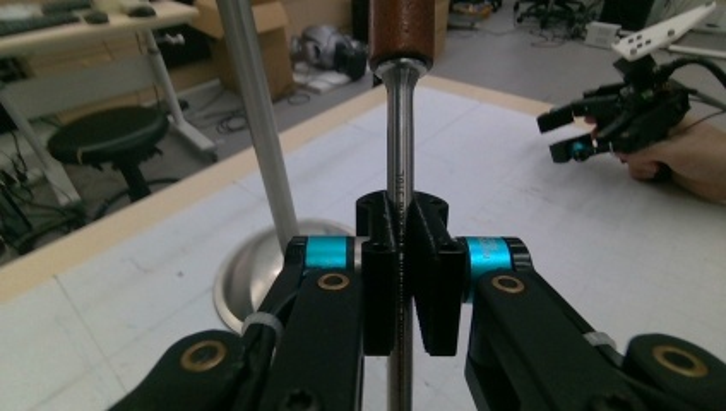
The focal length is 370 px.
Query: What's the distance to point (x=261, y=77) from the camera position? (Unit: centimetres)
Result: 23 centimetres.
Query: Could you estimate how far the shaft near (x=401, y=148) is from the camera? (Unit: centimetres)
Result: 10 centimetres.
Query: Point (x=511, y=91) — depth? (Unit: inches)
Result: 93 inches.
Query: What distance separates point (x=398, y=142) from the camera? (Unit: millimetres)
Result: 105 millimetres.
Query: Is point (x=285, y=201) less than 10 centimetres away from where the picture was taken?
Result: No.
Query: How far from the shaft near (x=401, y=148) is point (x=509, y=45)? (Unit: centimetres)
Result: 357 centimetres.
